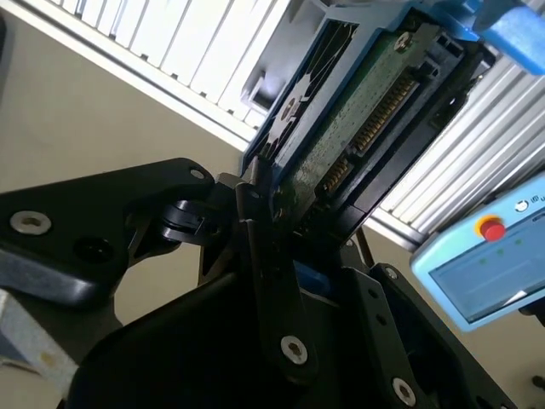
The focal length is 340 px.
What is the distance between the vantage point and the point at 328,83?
13.2 cm

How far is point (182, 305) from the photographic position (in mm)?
74

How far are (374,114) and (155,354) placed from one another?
0.085 m

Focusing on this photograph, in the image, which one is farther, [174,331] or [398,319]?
[398,319]

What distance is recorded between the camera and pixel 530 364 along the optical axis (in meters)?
1.922

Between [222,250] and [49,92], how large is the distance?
141.3 cm

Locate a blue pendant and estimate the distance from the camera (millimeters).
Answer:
(484, 265), 510 millimeters

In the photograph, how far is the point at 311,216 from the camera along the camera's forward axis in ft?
0.368

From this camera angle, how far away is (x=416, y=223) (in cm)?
51.4

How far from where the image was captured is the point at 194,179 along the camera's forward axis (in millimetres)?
107

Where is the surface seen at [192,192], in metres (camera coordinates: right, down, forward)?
(-0.024, -0.003, 0.105)

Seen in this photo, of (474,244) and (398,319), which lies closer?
(398,319)

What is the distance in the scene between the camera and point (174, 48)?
39.4 cm

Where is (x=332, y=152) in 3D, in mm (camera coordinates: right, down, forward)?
(20, -17, 111)

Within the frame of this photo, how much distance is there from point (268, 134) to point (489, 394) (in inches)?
5.57

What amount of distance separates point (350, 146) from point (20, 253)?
8.7 cm

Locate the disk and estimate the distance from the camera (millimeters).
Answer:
(358, 127), 104 millimeters

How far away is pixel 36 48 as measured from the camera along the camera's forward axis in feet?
3.725

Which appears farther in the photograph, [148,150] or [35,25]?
[148,150]
